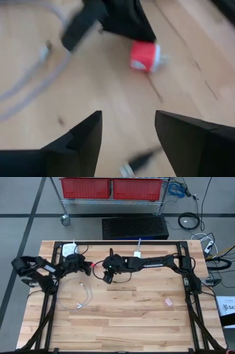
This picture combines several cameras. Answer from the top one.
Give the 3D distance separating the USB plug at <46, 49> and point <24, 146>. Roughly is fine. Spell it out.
Fifteen centimetres.
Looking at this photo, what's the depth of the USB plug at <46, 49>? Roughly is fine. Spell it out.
Twenty-five centimetres.
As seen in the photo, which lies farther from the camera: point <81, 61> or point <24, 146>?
Point <81, 61>.
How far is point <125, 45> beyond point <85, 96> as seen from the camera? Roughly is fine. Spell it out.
Three centimetres.
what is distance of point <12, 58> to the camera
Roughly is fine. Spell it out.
Twenty-four centimetres.
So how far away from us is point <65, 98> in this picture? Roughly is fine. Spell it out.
Twenty-two centimetres.
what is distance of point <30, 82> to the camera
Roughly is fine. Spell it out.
Twenty-three centimetres.
